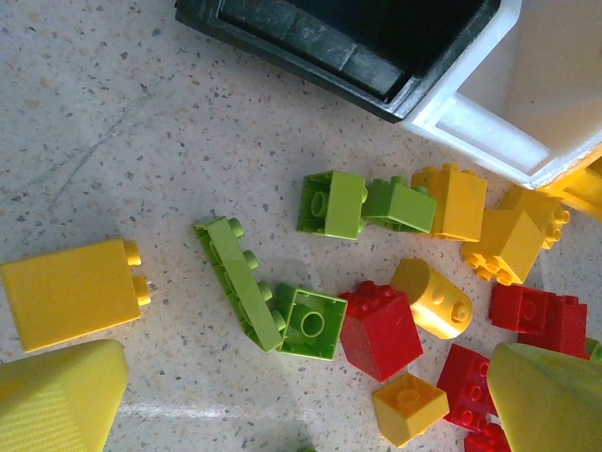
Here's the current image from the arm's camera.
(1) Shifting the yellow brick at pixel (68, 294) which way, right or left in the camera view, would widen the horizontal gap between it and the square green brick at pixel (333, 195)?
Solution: left
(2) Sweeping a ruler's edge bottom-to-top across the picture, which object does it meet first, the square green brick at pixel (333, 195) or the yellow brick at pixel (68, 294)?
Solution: the yellow brick
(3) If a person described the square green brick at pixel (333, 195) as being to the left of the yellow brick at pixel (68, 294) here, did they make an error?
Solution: yes
